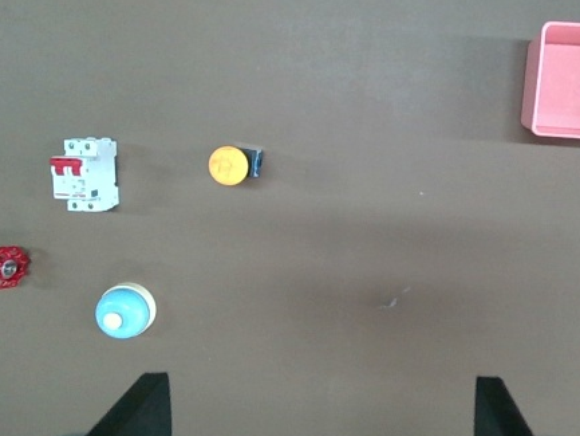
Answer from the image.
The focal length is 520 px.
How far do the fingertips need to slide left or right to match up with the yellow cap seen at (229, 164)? Approximately 11.7 cm left.
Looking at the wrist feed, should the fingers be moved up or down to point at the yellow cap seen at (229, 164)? It has to go up to point at the yellow cap seen at (229, 164).
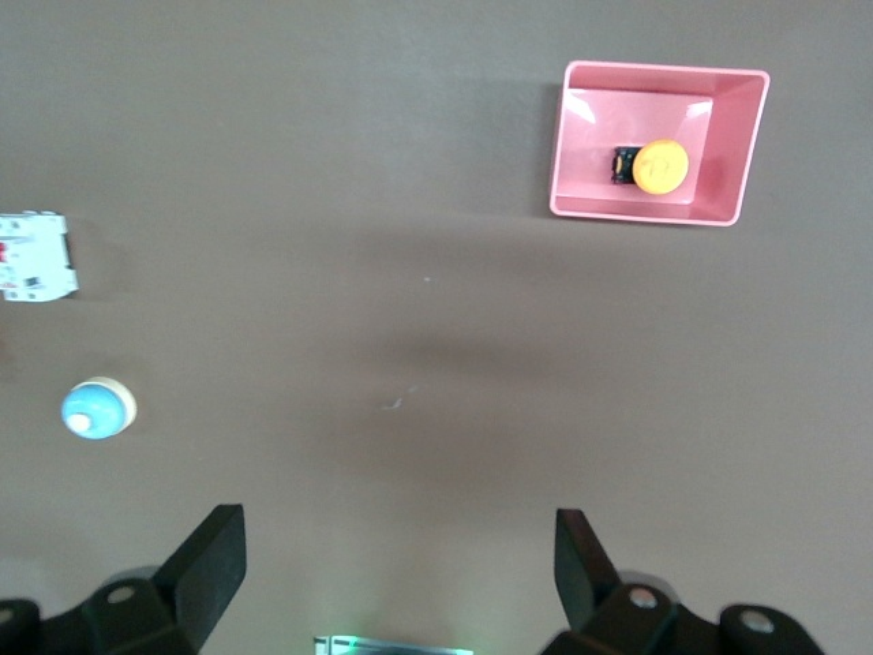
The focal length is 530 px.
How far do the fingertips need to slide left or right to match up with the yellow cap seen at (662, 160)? Approximately 17.4 cm right.
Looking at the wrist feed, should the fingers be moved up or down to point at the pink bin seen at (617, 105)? It has to go up to point at the pink bin seen at (617, 105).
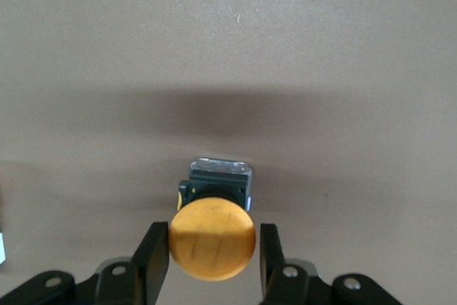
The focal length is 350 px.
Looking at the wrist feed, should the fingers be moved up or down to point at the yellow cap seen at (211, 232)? It has to go up to point at the yellow cap seen at (211, 232).
